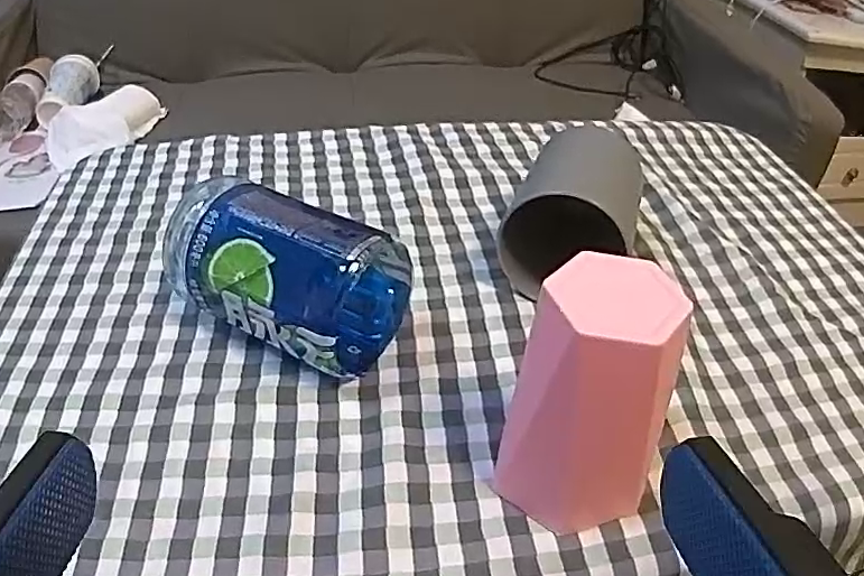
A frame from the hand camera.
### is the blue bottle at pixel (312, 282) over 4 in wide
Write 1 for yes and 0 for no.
0

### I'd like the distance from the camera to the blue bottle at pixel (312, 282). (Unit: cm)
29.6 cm.

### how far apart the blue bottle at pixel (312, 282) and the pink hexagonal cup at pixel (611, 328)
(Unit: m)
0.135 m.

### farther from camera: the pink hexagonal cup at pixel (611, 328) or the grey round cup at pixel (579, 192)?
The grey round cup.

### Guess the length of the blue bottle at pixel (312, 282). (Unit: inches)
4.8 in.

